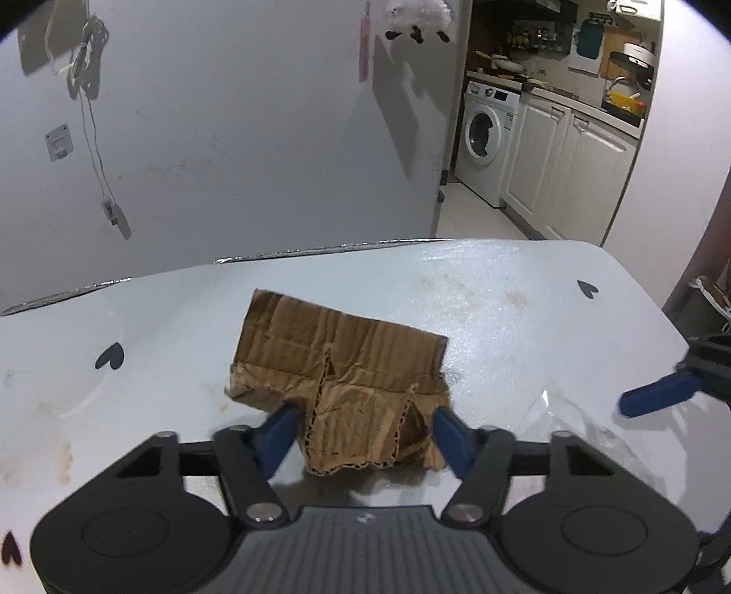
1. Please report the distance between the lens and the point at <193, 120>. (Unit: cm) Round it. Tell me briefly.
Seen from the camera, the point at <193, 120> lies at a depth of 39 cm.
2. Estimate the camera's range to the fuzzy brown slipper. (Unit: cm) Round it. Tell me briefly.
I can't find the fuzzy brown slipper in this picture.
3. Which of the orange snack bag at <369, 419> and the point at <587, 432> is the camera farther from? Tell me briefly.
I can't find the orange snack bag in this picture.
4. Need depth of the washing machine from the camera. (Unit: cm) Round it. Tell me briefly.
The distance between the lens and the washing machine is 193 cm.
